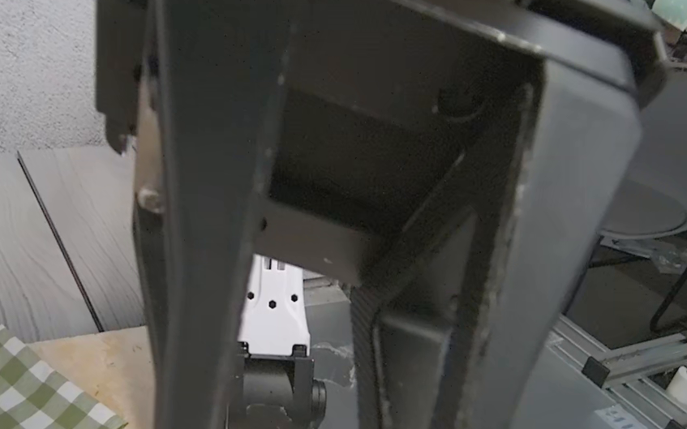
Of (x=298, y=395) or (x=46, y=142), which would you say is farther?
(x=46, y=142)

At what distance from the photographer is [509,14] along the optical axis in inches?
3.89

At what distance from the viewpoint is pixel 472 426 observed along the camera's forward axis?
78 millimetres

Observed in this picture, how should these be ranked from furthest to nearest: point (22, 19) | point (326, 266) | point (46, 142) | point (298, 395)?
1. point (46, 142)
2. point (22, 19)
3. point (298, 395)
4. point (326, 266)

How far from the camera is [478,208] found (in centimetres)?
9.8

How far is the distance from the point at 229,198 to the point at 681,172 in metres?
1.636

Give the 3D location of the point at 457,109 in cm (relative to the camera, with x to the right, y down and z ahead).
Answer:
(1.9, -1.6, 10.6)

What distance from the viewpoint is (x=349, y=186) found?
0.418 ft

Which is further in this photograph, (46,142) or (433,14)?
(46,142)

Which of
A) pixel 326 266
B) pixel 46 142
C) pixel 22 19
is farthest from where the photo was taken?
pixel 46 142

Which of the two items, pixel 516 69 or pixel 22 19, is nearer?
pixel 516 69

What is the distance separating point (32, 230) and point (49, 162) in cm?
8.1

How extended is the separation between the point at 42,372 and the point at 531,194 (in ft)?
1.864

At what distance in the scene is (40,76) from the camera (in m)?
0.552

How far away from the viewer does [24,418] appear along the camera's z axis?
463 mm

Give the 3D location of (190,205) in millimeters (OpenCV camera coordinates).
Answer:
(-20, -1, 69)

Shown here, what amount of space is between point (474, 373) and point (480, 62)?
0.156 feet

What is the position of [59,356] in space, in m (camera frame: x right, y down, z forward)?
(-0.328, 0.152, 0.566)

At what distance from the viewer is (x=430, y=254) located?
116 millimetres

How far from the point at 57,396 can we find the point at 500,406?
1.762 ft

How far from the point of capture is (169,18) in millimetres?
73

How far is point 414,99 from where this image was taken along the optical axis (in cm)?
10.5

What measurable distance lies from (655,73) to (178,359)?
96 millimetres
